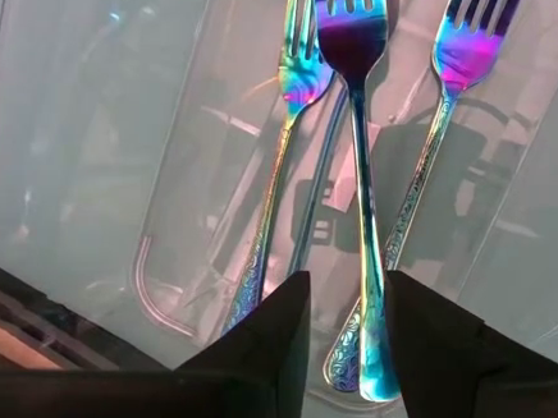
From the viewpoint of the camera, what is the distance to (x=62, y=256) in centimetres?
22.4

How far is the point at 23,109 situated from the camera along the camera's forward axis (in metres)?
0.218

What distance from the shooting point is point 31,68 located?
0.213 meters

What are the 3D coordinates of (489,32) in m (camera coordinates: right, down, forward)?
(0.081, -0.068, 0.153)

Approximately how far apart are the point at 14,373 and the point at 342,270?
152mm

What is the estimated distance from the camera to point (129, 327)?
21.9 centimetres

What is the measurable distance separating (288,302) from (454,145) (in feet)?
0.383

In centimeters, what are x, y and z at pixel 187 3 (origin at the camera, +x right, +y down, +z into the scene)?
(-4.0, -9.2, 18.8)

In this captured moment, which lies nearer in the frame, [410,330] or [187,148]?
[410,330]

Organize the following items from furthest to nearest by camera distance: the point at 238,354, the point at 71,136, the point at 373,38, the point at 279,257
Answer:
the point at 71,136 > the point at 279,257 > the point at 373,38 > the point at 238,354

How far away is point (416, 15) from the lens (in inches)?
6.36

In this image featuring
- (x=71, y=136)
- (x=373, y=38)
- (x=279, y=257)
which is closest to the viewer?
(x=373, y=38)

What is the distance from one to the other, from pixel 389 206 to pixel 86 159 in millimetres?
150

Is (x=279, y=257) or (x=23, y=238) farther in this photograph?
(x=23, y=238)

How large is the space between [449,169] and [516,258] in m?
0.047

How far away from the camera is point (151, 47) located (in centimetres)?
19.5

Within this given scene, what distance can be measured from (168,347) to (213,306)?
0.115 feet

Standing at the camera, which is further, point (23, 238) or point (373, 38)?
point (23, 238)

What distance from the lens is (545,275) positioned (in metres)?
0.163

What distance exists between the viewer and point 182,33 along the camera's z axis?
19.1 cm

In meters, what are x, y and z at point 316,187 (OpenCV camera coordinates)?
(0.017, -0.009, 0.178)

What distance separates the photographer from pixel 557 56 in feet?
0.497
